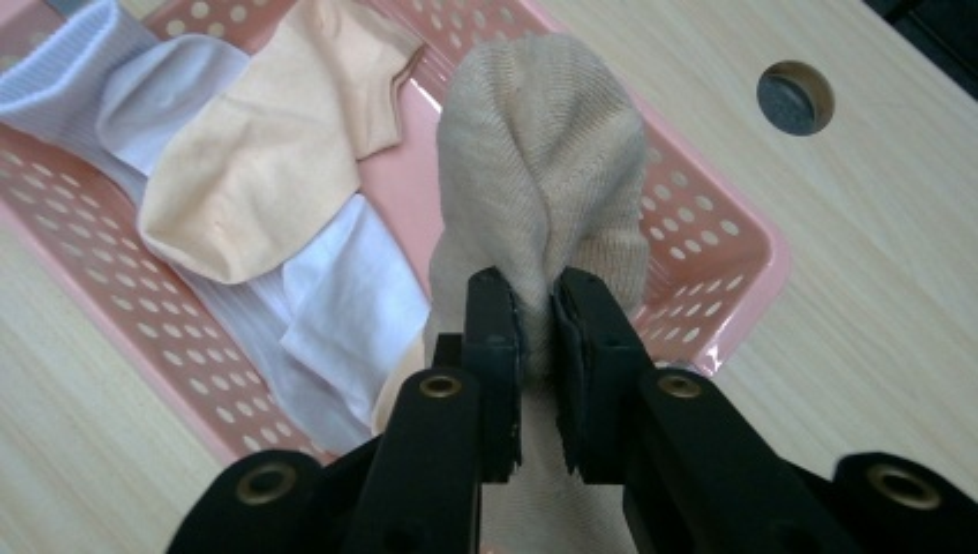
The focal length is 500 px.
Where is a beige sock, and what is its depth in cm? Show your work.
Position in the image: (252, 178)
Edge pixels: (227, 90), (345, 199)
Size in the image = √((345 - 227)² + (199 - 90)²) = 161 px
True size ≈ 7.8 cm
Depth = focal length × true size / size in the image = 500 × 7.8 / 161 = 24.2 cm
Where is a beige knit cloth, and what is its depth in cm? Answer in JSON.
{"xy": [540, 139], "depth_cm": 10.1}
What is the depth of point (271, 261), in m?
0.242
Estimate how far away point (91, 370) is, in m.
0.252
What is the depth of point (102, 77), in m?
0.228
